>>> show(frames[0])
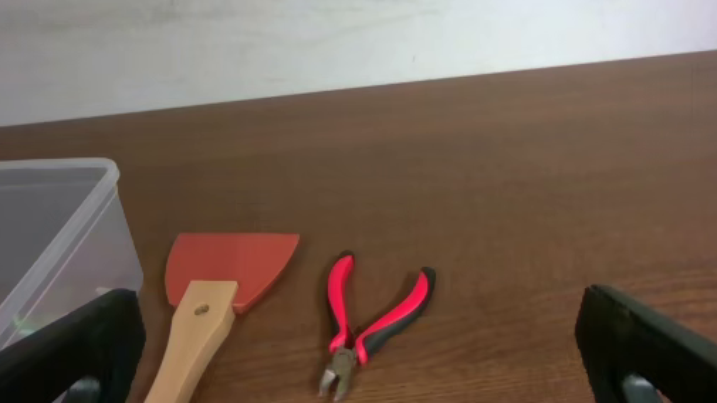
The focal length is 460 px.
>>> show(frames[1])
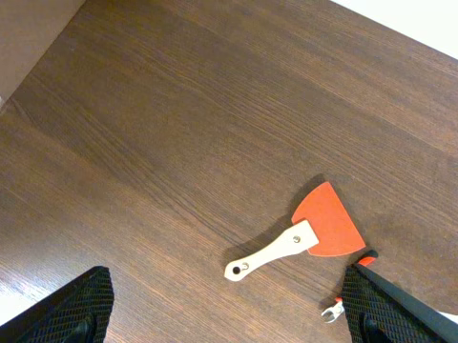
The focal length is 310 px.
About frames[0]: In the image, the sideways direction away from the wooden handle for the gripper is right.
